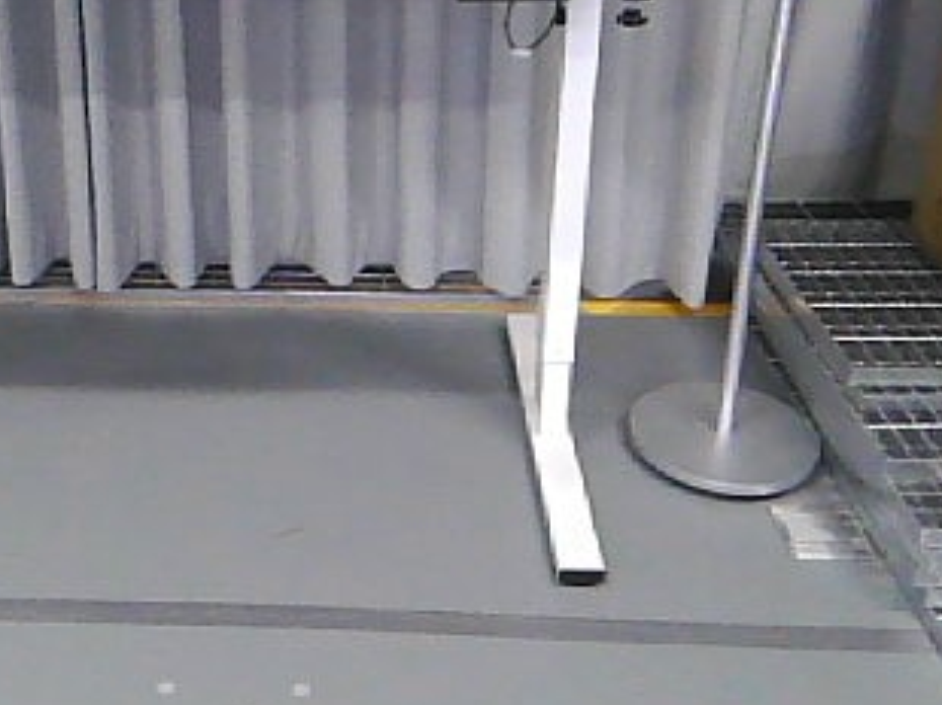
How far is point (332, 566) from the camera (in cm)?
198.7
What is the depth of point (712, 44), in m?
2.38
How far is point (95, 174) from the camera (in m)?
2.51
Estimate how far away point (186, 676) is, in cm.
185.1
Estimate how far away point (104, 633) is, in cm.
189.6
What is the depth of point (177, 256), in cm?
260.9
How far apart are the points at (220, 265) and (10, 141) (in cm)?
42.7
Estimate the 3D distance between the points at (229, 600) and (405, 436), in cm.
45.2
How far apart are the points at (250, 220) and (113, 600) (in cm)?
81.6
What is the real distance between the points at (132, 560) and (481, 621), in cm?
48.0
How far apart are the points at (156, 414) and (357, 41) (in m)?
0.70
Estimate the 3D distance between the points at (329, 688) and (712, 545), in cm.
59.3
